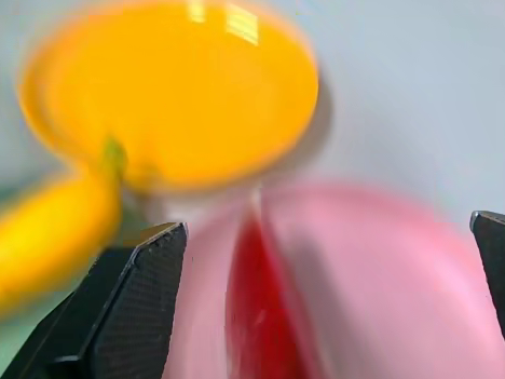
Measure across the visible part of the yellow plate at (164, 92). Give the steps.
True size ≈ 19.1 cm
Endpoints: (26, 115), (316, 67)
Size in pixels = √((316 - 26)² + (115 - 67)²) = 294 px
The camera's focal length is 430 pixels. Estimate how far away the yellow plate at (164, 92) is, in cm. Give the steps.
Depth = focal length × true size / size in pixels = 430 × 19.1 / 294 = 27.9 cm
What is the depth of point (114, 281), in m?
0.068
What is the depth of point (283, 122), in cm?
28.2
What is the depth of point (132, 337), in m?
0.070
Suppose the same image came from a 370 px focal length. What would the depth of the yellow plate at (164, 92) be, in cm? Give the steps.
Depth = focal length × true size / size in pixels = 370 × 19.1 / 294 = 24.0 cm
